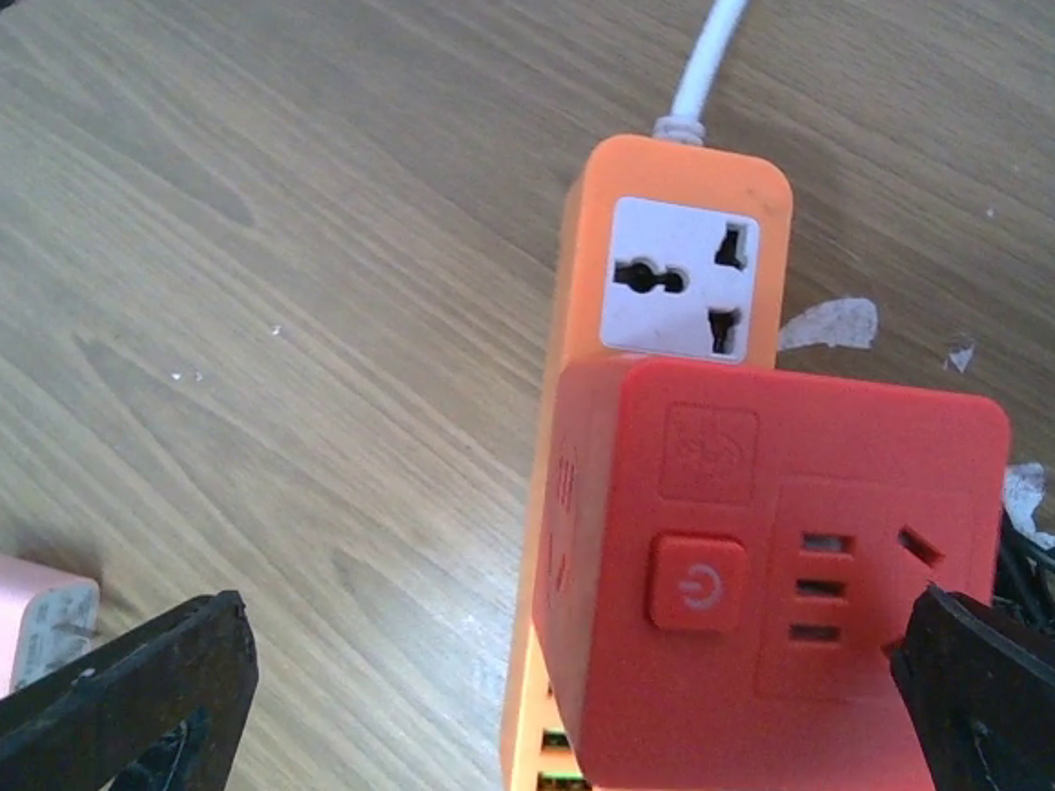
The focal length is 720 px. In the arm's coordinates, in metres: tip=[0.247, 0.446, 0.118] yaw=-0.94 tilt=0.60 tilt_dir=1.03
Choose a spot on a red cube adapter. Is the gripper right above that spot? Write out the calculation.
Red cube adapter: at (749, 523)
Where the gripper would land: (584, 630)
Gap right in the image ≈ 0.023 m
Gap up in the image ≈ 0.014 m
Image right, in the arm's axes = (cos(yaw), sin(yaw)) = (cos(-0.94), sin(-0.94)) = (0.590, -0.808)
Image up, in the arm's axes = (-sin(yaw), cos(yaw)) = (0.808, 0.590)
Move = gap right × image right + gap up × image up = 0.023 × (0.590, -0.808) + 0.014 × (0.808, 0.590) = (0.025, -0.010) m
New position = tip + move = (0.247, 0.446) + (0.025, -0.010) = (0.272, 0.436) m
Length of the move = √(0.025² + (-0.010)²) = 0.027 m
Lined up (within 0.02 m)? 0.027 ≥ 0.02, so no
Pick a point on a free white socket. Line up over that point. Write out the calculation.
Free white socket: at (680, 268)
Where the gripper would land: (584, 630)
Gap right in the image ≈ 0.008 m
Gap up in the image ≈ 0.065 m
Image right, in the arm's axes = (cos(yaw), sin(yaw)) = (cos(-0.94), sin(-0.94)) = (0.590, -0.808)
Image up, in the arm's axes = (-sin(yaw), cos(yaw)) = (0.808, 0.590)
Move = gap right × image right + gap up × image up = 0.008 × (0.590, -0.808) + 0.065 × (0.808, 0.590) = (0.057, 0.032) m
New position = tip + move = (0.247, 0.446) + (0.057, 0.032) = (0.304, 0.478) m
Length of the move = √(0.057² + 0.032²) = 0.065 m
Lined up before moving (within 0.02 m)? 0.065 ≥ 0.02, so no
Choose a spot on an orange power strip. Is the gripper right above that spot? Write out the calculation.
Orange power strip: at (644, 168)
Where the gripper would land: (584, 630)
Gap right in the image ≈ 0.001 m
Gap up in the image ≈ 0.087 m
Image right, in the arm's axes = (cos(yaw), sin(yaw)) = (cos(-0.94), sin(-0.94)) = (0.590, -0.808)
Image up, in the arm's axes = (-sin(yaw), cos(yaw)) = (0.808, 0.590)
Move = gap right × image right + gap up × image up = 0.001 × (0.590, -0.808) + 0.087 × (0.808, 0.590) = (0.071, 0.051) m
New position = tip + move = (0.247, 0.446) + (0.071, 0.051) = (0.318, 0.497) m
Length of the move = √(0.071² + 0.051²) = 0.087 m
Lined up (within 0.02 m)? 0.087 ≥ 0.02, so no
